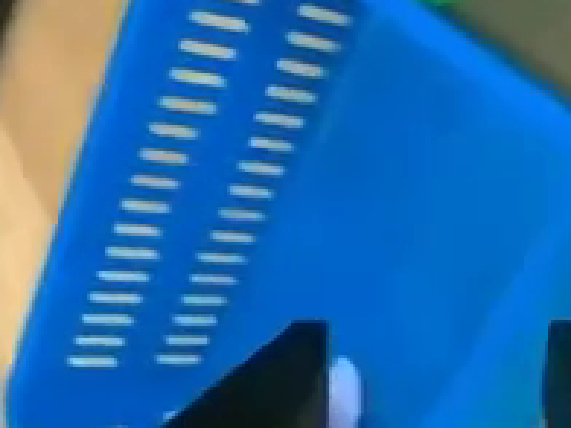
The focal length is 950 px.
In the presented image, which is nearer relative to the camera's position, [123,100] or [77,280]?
[123,100]

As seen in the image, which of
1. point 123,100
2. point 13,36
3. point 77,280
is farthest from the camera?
point 13,36

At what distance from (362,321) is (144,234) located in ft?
0.19

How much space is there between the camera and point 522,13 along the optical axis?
0.19 meters

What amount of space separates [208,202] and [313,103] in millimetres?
36

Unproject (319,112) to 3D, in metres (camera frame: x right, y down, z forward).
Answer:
(0.009, -0.026, 0.238)

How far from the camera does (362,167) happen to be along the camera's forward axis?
0.23 meters

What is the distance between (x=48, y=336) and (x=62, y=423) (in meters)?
0.03

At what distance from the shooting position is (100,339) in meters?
0.25

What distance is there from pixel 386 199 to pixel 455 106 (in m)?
0.03

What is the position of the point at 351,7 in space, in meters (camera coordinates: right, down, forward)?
(0.016, -0.050, 0.225)

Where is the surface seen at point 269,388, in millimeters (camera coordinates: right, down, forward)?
(-1, 16, 85)

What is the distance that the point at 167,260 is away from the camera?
245mm

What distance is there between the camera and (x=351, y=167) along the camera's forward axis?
0.23m

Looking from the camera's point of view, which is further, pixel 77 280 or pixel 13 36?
pixel 13 36

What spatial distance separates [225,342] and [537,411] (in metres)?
0.10

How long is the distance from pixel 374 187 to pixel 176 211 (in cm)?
5.0

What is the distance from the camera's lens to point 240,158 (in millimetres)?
237

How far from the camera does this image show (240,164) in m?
0.24

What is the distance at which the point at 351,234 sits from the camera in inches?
9.10

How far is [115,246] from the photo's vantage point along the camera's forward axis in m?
0.23

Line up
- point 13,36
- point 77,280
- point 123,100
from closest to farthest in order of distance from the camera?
1. point 123,100
2. point 77,280
3. point 13,36
